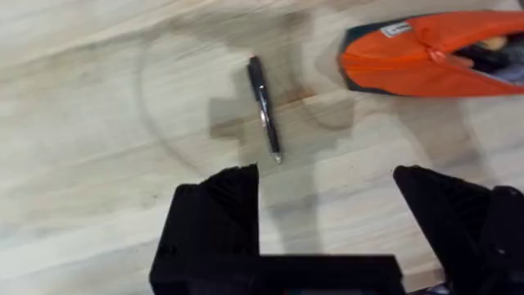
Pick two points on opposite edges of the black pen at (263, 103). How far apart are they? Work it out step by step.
Actual size ~ 14.5 cm
Endpoints: (252, 58), (278, 163)
Size in the image = sqrt((278 - 252)**2 + (163 - 58)**2) = 108 px
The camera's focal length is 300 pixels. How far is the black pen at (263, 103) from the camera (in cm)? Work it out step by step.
Depth = focal length * actual size / size in the image = 300 * 14.5 / 108 = 40.3 cm
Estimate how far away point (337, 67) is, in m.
0.39
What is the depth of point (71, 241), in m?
0.43
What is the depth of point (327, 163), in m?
0.42
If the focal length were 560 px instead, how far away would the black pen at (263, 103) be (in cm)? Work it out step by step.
Depth = focal length * actual size / size in the image = 560 * 14.5 / 108 = 75.2 cm
